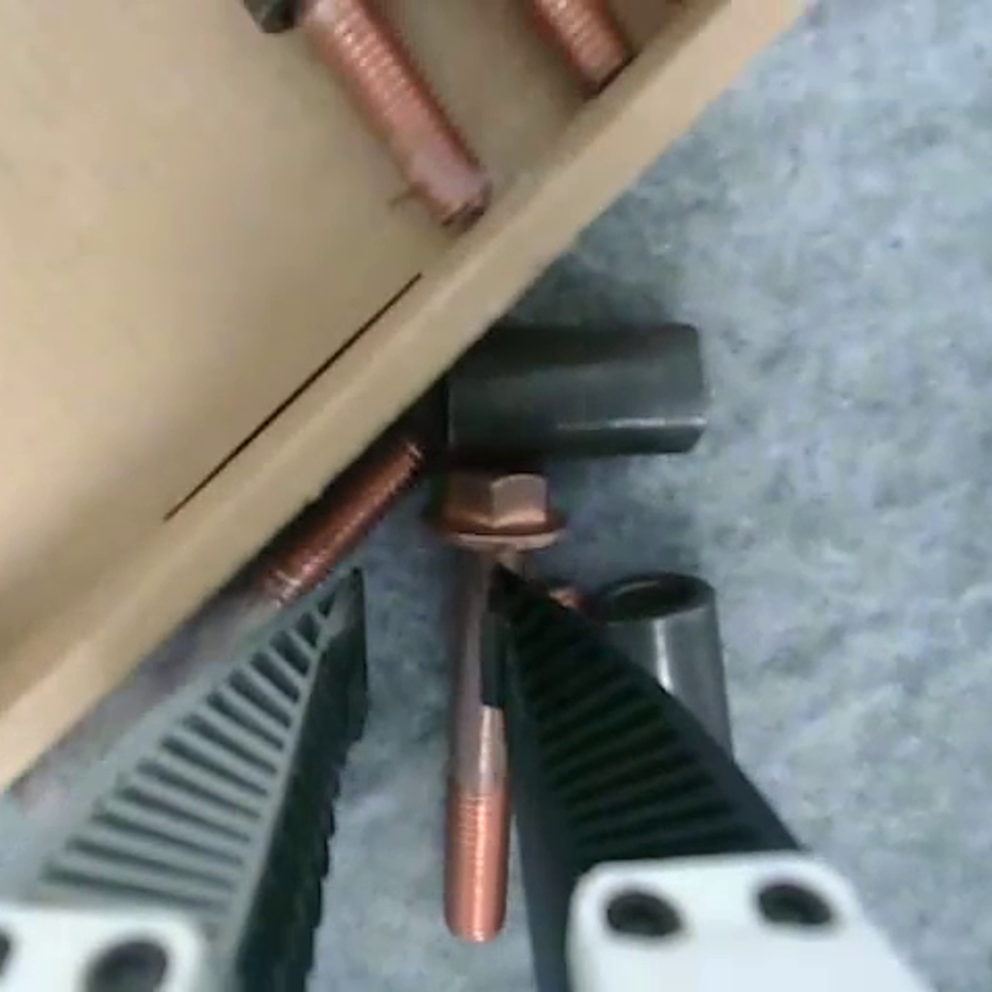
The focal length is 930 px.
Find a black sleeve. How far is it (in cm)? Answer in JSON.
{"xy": [575, 393], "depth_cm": 12.3}
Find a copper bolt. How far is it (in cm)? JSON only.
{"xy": [472, 767], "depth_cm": 14.0}
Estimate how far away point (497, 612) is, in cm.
11.5
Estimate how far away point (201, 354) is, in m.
0.135
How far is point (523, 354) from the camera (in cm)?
12.3
